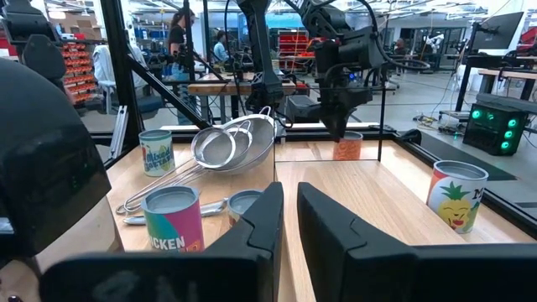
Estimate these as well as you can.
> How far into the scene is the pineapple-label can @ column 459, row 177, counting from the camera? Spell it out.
thirty-six centimetres
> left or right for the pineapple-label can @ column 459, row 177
right
